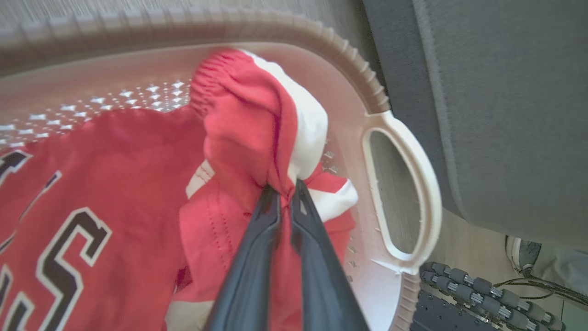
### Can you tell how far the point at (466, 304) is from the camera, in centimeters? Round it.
I'd estimate 33 cm.

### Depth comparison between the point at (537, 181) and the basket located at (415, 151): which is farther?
Farther: the point at (537, 181)

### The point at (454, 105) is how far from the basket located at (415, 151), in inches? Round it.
That's roughly 5 in.

